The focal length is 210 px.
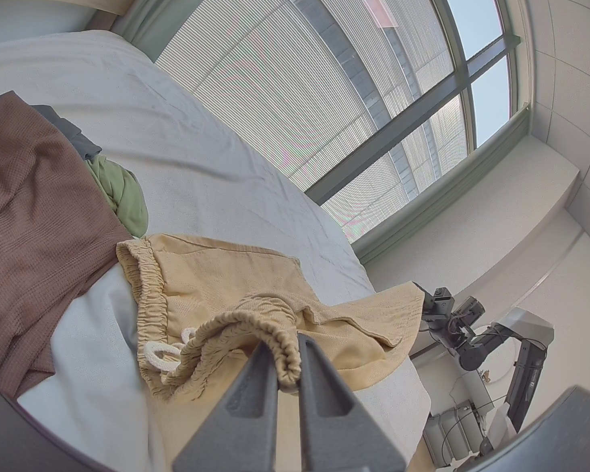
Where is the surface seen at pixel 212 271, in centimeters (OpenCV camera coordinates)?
(-12.1, 5.4, 29.3)

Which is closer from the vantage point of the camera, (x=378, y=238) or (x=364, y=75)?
(x=364, y=75)

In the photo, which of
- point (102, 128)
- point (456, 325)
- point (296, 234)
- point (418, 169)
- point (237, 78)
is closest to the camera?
point (102, 128)

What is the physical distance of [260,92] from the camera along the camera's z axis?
981mm

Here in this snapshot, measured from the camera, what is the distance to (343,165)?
1.490 m

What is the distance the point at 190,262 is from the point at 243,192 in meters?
0.371

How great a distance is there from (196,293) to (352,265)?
1.080 m

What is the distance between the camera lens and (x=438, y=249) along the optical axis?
72.95 inches

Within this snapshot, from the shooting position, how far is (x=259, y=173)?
0.840 m

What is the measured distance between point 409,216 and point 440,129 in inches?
32.34

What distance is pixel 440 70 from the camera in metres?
1.114

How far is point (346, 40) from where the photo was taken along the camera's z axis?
2.913ft

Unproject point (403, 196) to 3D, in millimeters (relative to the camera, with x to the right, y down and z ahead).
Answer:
(1044, -366, 1855)

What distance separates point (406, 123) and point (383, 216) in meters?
0.859

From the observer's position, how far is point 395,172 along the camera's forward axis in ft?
5.388

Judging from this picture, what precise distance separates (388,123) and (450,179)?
0.837 m

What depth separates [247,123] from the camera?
1072mm

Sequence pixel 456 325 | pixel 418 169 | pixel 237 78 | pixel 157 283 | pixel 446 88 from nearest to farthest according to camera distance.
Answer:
pixel 157 283 < pixel 456 325 < pixel 237 78 < pixel 446 88 < pixel 418 169

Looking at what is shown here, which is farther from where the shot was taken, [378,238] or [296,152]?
[378,238]

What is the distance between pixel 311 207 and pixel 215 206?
2.923 feet

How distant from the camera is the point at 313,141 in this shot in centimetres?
129.2

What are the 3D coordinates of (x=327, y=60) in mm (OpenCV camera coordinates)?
(199, -989, 952)

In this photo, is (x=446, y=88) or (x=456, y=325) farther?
(x=446, y=88)
